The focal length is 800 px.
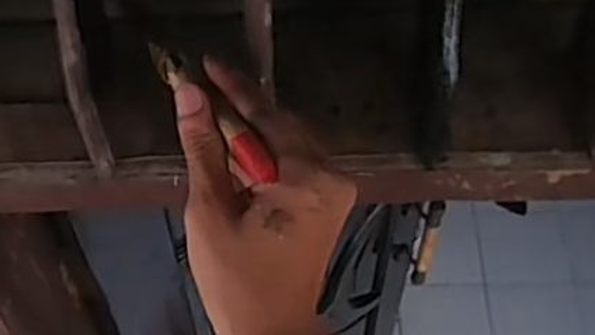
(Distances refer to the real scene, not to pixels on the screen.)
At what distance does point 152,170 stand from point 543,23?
0.934 ft

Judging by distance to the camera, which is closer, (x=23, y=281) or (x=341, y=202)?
(x=341, y=202)

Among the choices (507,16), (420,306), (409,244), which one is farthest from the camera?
(420,306)

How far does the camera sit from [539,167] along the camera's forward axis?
508 millimetres

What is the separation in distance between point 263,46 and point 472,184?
0.572ft

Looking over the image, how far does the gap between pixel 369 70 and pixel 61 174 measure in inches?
8.26

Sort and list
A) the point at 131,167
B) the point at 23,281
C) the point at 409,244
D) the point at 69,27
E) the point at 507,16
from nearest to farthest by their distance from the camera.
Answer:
the point at 69,27 → the point at 131,167 → the point at 507,16 → the point at 23,281 → the point at 409,244

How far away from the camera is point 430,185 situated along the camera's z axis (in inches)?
20.39

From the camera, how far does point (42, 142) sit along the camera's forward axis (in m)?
0.50

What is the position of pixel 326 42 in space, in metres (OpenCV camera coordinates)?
(0.020, -0.085, 0.550)

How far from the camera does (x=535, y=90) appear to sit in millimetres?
524

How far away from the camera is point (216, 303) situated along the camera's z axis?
0.36 metres

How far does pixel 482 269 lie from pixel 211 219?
100.89 inches

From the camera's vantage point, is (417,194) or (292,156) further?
(417,194)

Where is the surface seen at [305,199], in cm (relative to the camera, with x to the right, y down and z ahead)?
(0.3, 1.4, 35.9)

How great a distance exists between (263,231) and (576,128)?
0.795 feet

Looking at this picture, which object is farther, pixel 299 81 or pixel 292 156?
pixel 299 81

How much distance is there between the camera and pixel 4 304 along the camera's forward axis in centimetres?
65.1

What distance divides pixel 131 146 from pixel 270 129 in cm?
17.4

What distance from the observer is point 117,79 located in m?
0.52

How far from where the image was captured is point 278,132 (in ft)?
1.22

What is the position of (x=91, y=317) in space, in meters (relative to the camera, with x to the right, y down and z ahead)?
(-0.238, 0.174, 0.926)

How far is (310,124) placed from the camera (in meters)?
0.51
